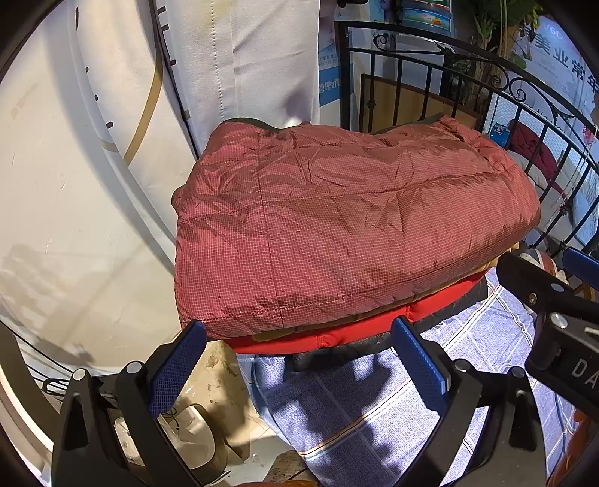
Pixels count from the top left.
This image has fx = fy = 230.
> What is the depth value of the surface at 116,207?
0.436 meters
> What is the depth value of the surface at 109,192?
0.402 meters
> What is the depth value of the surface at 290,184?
0.201 meters
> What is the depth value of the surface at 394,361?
0.395 meters
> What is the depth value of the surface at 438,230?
0.178 meters
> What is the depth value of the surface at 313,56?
0.279 meters
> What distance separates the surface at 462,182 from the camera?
0.198 meters
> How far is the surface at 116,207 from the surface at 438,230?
0.645 meters
